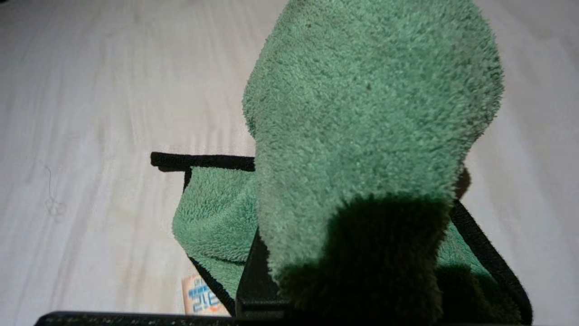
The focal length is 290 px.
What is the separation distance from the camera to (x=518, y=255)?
4.72 inches

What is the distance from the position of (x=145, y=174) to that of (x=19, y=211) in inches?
3.60

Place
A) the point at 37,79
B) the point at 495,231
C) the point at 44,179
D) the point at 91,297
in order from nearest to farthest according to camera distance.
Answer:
the point at 495,231 < the point at 91,297 < the point at 44,179 < the point at 37,79

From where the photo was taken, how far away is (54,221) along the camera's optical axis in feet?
0.58

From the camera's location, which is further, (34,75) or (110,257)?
(34,75)

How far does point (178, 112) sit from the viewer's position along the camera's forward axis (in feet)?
0.64

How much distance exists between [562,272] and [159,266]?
0.18 metres

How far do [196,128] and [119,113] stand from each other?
67 mm

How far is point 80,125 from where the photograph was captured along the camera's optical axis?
0.21m

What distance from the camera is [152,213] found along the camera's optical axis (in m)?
0.17

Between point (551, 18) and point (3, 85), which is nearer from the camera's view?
point (551, 18)

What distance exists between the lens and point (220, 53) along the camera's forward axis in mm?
208

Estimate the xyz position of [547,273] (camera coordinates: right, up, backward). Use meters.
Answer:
(0.102, -0.043, -0.115)

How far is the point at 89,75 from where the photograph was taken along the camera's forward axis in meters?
0.23

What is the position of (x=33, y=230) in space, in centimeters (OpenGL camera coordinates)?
(-15.9, -4.0, -17.9)

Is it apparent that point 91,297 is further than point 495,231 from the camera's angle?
Yes

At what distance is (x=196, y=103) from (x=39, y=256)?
12.9 centimetres

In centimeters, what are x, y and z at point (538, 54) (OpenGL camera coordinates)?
(13.2, 6.0, -15.5)

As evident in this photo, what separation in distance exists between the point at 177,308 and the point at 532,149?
18.5 centimetres

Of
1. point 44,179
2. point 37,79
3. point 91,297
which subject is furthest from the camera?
point 37,79

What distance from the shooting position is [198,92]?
19.7 centimetres

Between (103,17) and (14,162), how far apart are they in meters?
0.15

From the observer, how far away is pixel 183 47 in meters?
0.22
